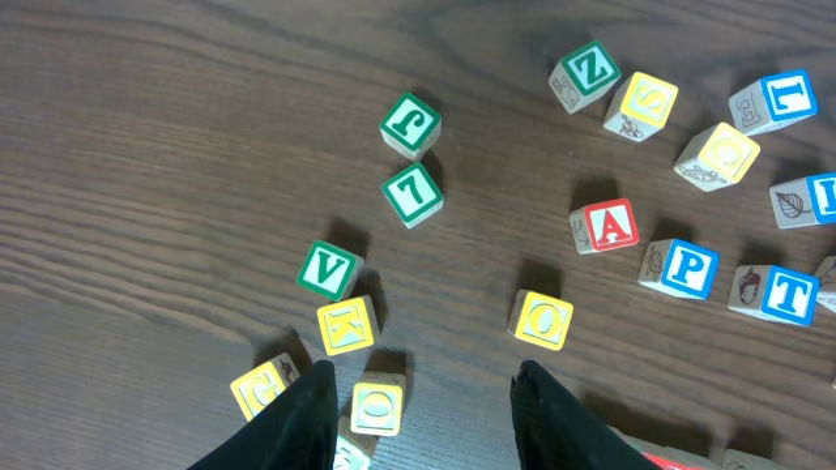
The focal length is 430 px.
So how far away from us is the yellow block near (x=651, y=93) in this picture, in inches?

10.6 inches.

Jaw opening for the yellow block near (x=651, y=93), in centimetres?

3.0 centimetres.

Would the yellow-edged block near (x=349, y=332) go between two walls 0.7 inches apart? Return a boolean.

False

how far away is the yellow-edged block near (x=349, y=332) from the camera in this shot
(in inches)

10.3 inches.

